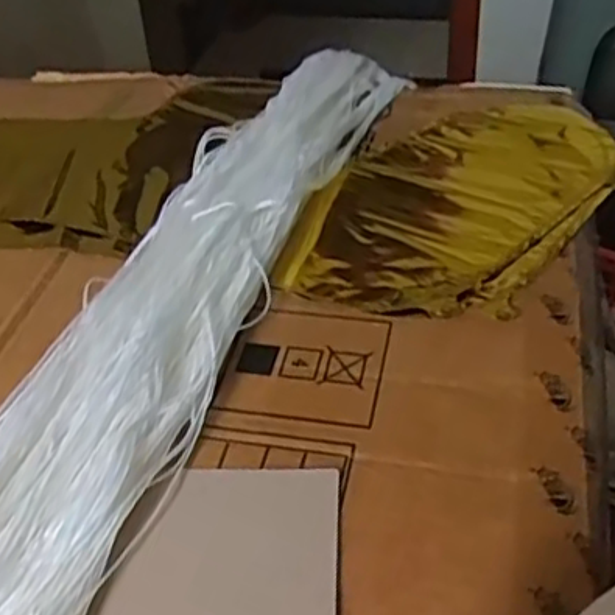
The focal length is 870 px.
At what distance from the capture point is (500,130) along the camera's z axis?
516 mm

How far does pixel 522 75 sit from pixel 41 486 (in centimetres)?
237.4

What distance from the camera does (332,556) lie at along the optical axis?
0.284 meters

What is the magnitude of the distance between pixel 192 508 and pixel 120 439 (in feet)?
0.115

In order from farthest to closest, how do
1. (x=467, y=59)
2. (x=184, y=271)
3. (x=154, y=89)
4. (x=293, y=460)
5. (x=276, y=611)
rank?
(x=467, y=59) > (x=154, y=89) > (x=184, y=271) > (x=293, y=460) > (x=276, y=611)

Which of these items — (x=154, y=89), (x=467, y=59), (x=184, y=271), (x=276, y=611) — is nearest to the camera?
(x=276, y=611)

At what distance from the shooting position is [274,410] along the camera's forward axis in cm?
34.1

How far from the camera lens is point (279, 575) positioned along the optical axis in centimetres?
27.6

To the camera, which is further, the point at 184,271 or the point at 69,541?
the point at 184,271

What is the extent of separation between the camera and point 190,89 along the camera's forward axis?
0.585 meters

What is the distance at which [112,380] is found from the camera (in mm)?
324

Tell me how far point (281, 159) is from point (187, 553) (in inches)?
8.97

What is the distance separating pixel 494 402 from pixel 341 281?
9.5 centimetres

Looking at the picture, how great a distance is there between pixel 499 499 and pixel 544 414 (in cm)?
4.8

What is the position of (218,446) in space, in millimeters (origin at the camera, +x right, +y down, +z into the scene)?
(-33, 52, 327)

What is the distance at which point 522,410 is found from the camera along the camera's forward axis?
33.8cm

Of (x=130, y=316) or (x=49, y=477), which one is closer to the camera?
(x=49, y=477)

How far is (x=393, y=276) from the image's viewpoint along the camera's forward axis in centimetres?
40.4

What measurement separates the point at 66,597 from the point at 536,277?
0.250 meters

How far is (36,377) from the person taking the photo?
0.328m

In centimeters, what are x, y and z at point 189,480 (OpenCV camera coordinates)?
(-4.3, 6.2, 31.2)

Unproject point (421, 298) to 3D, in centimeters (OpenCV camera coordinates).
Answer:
(5.1, -0.4, 39.2)

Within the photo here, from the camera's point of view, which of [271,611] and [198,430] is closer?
[271,611]
